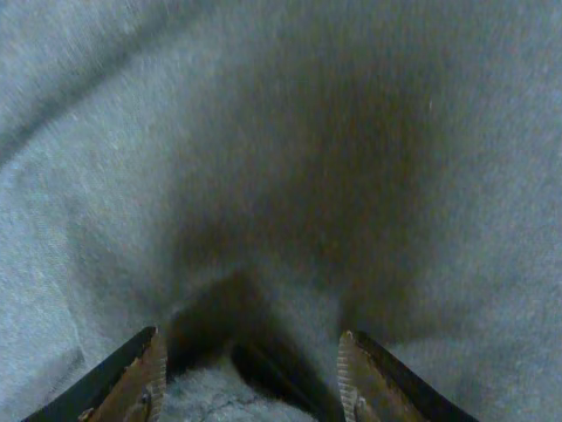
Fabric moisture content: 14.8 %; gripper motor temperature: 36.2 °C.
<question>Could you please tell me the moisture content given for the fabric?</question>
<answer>14.8 %</answer>
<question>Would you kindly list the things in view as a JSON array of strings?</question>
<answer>["dark grey fabric", "left gripper finger", "right gripper finger"]</answer>
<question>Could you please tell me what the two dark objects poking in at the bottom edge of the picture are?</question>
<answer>They appear to be the two fingers of a gripper.</answer>
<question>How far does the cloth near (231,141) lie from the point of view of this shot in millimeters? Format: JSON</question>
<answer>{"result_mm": 98}</answer>
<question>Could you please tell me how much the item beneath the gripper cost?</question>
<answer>I'm sorry, but the photo can't show what it cost.</answer>
